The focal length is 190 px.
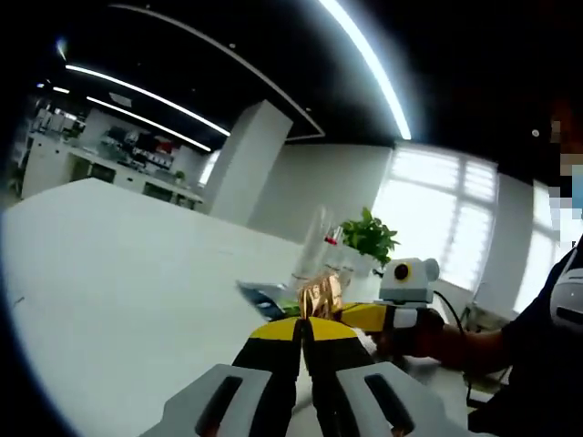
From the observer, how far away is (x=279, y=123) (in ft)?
9.098

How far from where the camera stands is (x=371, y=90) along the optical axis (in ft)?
6.099

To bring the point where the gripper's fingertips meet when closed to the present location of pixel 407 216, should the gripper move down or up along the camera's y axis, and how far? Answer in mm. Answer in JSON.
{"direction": "up", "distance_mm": 224}

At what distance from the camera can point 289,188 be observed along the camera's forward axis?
365.0 centimetres

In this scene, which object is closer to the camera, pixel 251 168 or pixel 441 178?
pixel 441 178

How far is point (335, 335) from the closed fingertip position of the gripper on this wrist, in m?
0.046

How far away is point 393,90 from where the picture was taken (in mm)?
1420

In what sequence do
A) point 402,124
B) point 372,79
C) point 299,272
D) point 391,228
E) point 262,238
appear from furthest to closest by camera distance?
point 391,228 > point 402,124 > point 372,79 > point 262,238 > point 299,272

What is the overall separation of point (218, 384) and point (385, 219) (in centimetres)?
263.7

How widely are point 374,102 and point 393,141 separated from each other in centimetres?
76.5

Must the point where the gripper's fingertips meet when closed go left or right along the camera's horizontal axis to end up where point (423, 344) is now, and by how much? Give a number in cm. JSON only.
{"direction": "right", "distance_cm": 16.3}

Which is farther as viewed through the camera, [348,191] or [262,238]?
[348,191]

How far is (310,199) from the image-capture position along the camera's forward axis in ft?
10.721

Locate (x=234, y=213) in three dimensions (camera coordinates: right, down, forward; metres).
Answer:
(-0.977, -0.239, 2.736)

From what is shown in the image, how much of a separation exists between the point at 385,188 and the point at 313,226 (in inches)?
98.29

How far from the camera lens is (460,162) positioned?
184.7 cm

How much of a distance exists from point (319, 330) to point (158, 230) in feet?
1.441

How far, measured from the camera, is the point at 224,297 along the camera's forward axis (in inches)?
9.47

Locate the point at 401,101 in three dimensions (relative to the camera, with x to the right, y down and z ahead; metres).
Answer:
(1.259, -1.604, 1.778)

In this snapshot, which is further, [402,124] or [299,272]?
[402,124]

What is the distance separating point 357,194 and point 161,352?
2.882m

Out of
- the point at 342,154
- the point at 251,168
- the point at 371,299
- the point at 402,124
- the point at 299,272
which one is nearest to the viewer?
the point at 299,272

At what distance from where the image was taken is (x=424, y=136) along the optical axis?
218.9cm

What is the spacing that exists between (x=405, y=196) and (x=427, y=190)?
326 mm

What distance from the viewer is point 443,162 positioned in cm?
201.9

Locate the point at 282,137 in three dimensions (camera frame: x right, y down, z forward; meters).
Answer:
(-0.292, -1.519, 2.903)

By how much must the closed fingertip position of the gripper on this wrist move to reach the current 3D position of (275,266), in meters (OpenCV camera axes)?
(-0.065, 0.049, 0.390)
